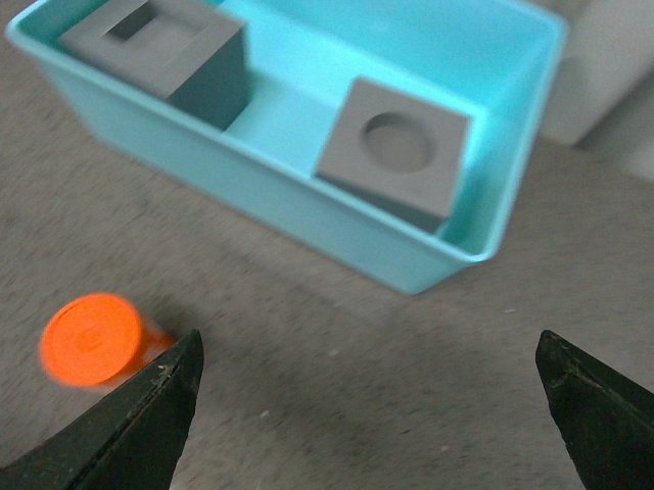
Question: Give me the range from the camera to the point at 608,286.
Answer: 342 millimetres

Question: Give me the range from the camera to the point at 43,104.
Answer: 341 millimetres

Question: Give me the range from the camera to the point at 299,84.
Answer: 385 millimetres

Question: Give me the range from the camera to the point at 608,413.
Answer: 77 millimetres

